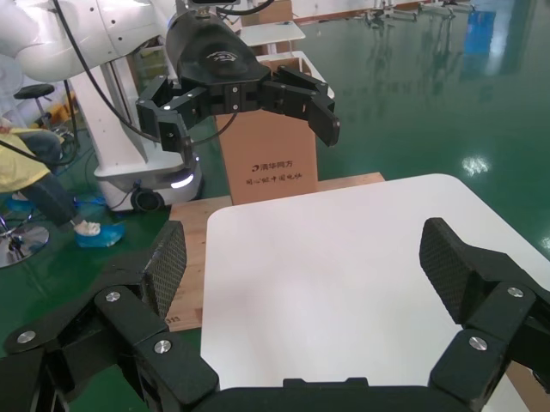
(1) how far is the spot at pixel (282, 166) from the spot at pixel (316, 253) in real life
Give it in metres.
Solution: My estimate is 0.756m.
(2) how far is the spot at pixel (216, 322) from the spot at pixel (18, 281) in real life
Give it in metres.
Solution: My estimate is 1.564m.
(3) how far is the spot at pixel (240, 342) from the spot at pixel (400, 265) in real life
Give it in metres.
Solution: My estimate is 0.263m.
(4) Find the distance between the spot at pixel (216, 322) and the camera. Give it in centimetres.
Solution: Its depth is about 52.0cm.
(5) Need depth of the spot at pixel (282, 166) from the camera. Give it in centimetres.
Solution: Depth: 133.0cm.
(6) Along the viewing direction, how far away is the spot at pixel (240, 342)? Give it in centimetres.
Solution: Depth: 49.1cm.
